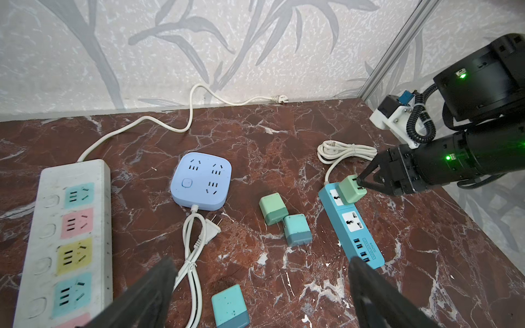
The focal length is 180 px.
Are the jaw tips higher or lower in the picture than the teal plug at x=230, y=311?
The jaw tips are higher in the picture.
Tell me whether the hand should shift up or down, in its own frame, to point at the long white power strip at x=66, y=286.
Go down.
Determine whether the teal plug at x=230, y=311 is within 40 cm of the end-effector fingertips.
yes
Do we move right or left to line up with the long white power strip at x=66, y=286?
Should be left.
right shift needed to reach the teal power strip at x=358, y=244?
yes
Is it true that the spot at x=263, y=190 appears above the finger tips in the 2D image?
Yes.
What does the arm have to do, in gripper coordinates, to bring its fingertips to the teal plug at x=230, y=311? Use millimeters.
Move 39 mm left, 184 mm down and 74 mm forward.
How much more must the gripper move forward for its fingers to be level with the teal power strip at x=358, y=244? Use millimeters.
About 173 mm, forward only.
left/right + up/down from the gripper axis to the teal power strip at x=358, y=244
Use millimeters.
Move 178 mm right and 184 mm down.
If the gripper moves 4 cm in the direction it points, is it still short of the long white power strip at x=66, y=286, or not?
yes
